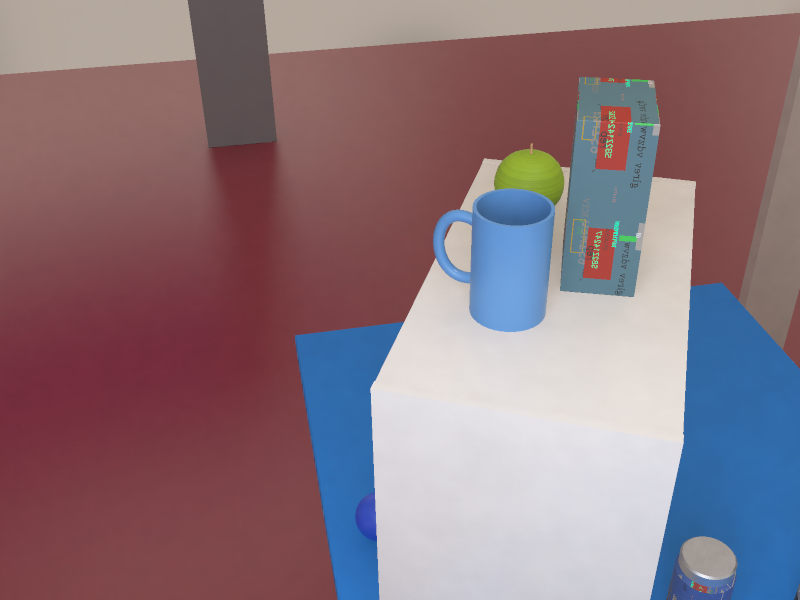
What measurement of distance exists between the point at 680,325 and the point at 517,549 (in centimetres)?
23.2

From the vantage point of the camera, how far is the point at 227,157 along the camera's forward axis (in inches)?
156.33

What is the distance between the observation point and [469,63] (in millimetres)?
4912

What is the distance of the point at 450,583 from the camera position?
0.805 m

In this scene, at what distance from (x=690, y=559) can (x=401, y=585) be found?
30.1 cm

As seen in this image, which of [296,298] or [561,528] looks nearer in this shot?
[561,528]

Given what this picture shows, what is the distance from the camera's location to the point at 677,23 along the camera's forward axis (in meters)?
5.434

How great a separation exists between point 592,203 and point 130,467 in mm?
1920

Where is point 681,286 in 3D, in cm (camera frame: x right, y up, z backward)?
(25.3, 1.2, -81.9)

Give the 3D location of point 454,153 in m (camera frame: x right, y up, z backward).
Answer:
(0.237, 0.637, -3.971)

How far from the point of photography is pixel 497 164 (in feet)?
3.389

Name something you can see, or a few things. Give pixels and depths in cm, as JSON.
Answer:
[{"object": "mug", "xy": [504, 257], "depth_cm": 72.6}]

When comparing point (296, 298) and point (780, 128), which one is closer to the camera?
point (780, 128)

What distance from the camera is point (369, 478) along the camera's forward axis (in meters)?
1.144

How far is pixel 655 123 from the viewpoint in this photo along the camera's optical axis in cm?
71.6

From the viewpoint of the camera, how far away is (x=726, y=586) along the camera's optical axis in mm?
904

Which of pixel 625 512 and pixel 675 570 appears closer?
pixel 625 512

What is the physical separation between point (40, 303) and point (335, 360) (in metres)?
2.026
